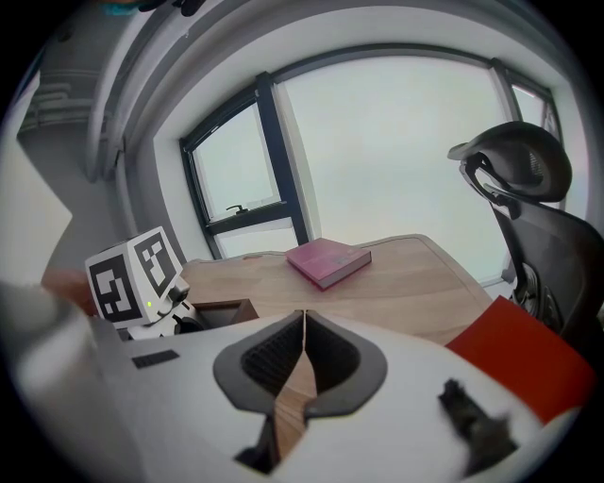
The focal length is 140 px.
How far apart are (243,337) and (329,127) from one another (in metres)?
0.96

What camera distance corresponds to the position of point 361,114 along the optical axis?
0.61 m

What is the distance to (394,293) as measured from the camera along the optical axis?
0.23 metres

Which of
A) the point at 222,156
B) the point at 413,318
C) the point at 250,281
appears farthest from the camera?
the point at 222,156

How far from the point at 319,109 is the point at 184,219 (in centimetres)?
128.3

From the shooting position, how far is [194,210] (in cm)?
107.0

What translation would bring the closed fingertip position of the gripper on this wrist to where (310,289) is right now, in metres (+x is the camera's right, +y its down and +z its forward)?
(0.021, 0.059, 0.207)

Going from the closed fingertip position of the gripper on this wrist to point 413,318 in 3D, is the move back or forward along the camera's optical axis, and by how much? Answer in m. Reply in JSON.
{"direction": "forward", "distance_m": 0.062}

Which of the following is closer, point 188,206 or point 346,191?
point 346,191

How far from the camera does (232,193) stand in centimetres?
102.8

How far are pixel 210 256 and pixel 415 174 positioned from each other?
168.3cm

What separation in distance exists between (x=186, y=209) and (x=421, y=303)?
1.49 m

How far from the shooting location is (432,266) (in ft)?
0.83

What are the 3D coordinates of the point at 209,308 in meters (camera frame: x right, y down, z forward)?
(-0.136, 0.097, 0.170)

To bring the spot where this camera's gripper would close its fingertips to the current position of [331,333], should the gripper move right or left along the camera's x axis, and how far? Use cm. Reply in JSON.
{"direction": "right", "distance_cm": 2.2}

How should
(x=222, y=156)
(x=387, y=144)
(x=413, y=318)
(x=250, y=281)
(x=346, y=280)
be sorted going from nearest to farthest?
(x=413, y=318) → (x=346, y=280) → (x=250, y=281) → (x=387, y=144) → (x=222, y=156)

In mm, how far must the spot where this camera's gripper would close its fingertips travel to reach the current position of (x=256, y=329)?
40

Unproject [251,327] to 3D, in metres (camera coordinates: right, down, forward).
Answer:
(-0.032, 0.052, 0.074)

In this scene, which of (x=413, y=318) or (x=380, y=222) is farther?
(x=380, y=222)

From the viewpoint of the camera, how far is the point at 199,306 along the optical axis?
17.4cm

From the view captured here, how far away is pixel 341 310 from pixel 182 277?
0.79m

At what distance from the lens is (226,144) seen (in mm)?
880

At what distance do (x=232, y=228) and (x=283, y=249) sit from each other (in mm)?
468

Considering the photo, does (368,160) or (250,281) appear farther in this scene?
(368,160)

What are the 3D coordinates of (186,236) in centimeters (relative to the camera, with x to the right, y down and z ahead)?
(-98.5, -3.1, 98.5)

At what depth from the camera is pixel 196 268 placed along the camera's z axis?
681mm

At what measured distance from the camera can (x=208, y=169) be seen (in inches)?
39.45
